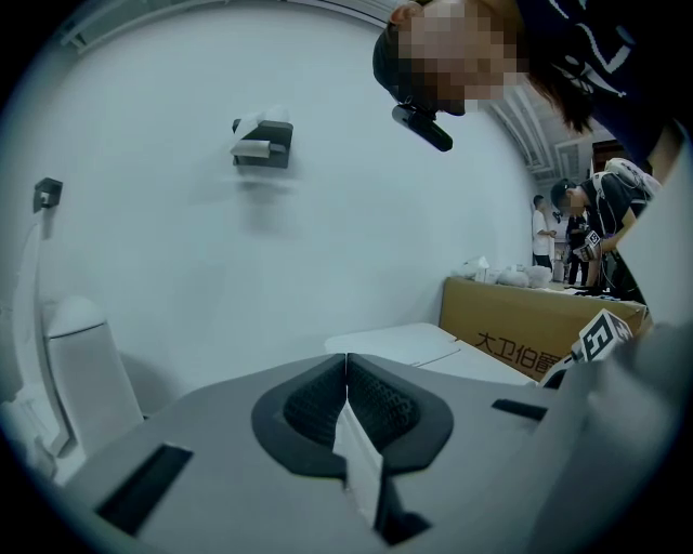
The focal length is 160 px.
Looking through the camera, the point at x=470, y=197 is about 77.2 centimeters away.
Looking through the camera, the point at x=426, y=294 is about 71.5 centimeters away.
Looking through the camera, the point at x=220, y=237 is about 41.4 centimeters away.
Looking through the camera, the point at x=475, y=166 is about 78.0 centimeters away.
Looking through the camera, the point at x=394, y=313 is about 66.0 centimeters away.
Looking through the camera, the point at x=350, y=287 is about 57.6 centimeters away.
